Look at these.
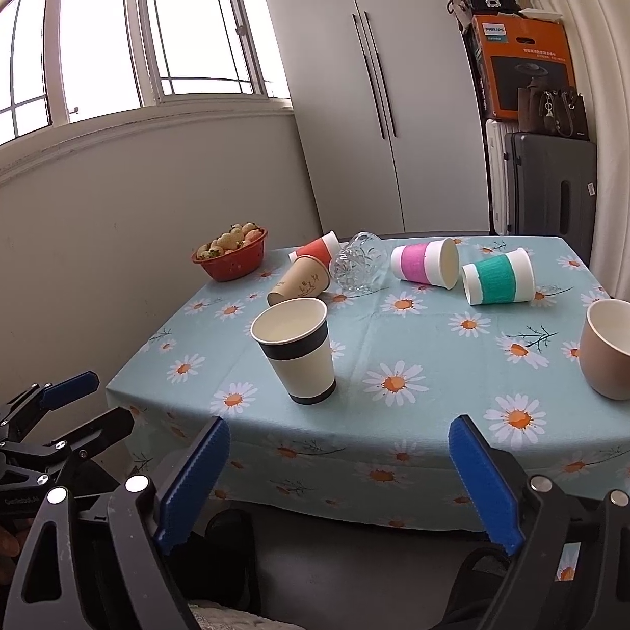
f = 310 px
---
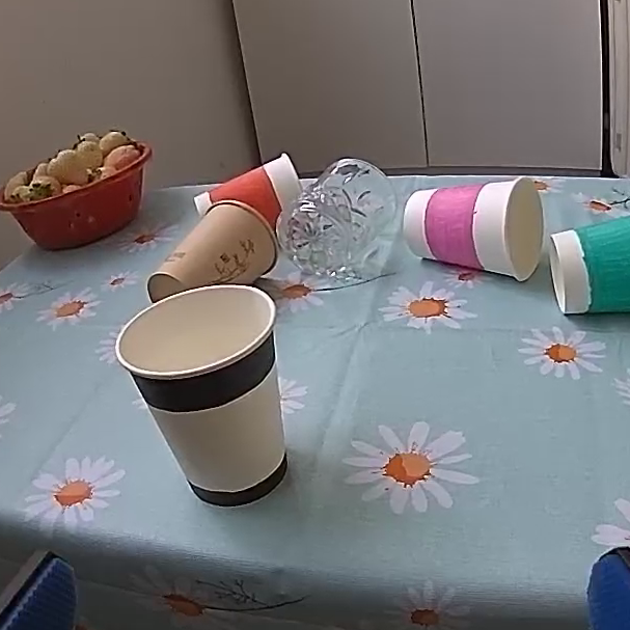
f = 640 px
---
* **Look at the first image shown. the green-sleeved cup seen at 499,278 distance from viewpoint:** 14 in
